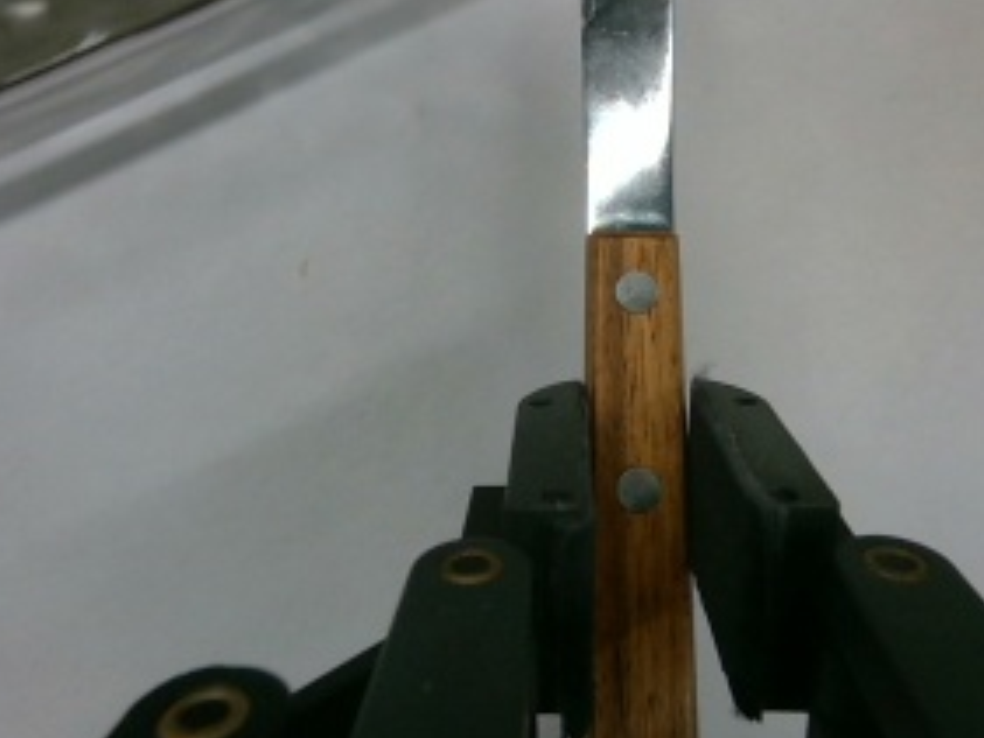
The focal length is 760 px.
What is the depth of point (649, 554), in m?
0.087
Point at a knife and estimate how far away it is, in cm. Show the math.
Pixel: (635, 375)
Edge pixels: (590, 391), (684, 391)
Span in pixels = 684 - 590 = 94 px
Real span ≈ 1.1 cm
Depth = focal length * real span / span in pixels = 760 * 1.1 / 94 = 8.9 cm
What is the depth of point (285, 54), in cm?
16.3
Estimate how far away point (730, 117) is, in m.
0.174
